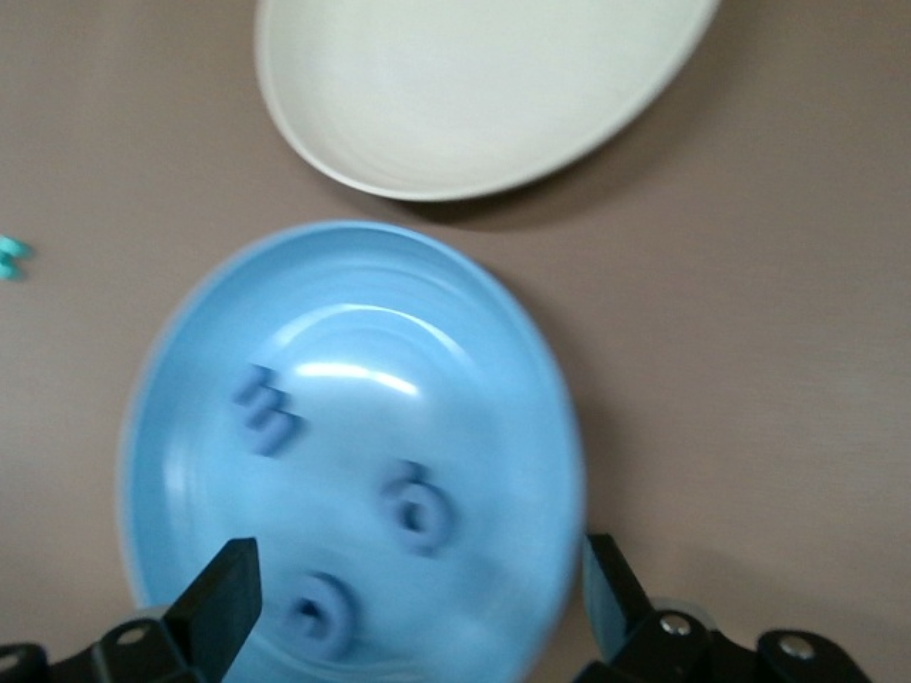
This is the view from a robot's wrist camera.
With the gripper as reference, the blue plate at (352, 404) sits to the left.
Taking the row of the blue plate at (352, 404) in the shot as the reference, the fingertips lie below it.
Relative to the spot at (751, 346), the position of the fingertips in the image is lower.
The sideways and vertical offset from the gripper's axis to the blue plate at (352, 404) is 3.4 cm to the left and 2.6 cm up.
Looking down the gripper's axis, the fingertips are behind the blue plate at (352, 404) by 7.3 cm.
